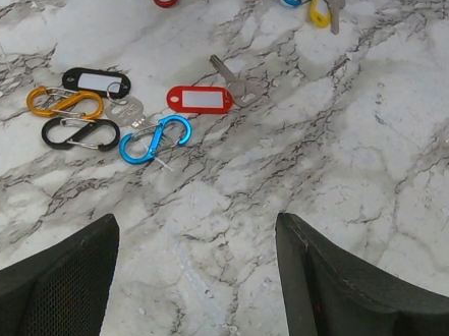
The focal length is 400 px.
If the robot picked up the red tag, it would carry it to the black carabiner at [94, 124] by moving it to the left in the frame.
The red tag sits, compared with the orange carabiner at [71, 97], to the right in the photo.
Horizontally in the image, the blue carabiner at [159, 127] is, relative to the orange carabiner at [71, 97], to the right.
